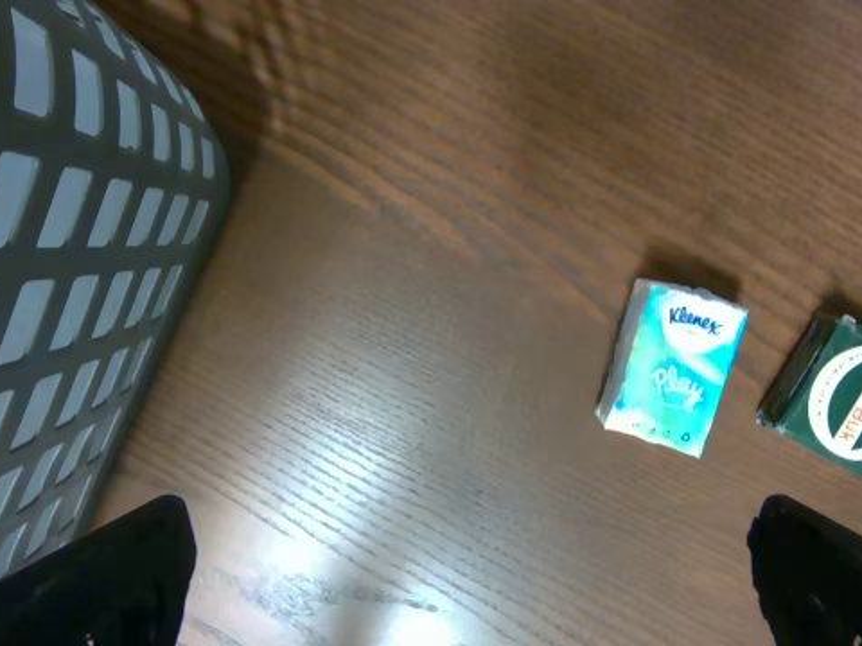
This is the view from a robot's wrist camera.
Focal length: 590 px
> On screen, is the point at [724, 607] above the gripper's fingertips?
no
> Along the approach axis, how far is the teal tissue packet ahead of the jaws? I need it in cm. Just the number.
17.5
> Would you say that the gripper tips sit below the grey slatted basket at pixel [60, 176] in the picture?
yes
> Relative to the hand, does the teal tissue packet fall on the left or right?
right
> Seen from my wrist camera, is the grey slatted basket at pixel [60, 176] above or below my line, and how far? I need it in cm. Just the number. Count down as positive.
-4.0
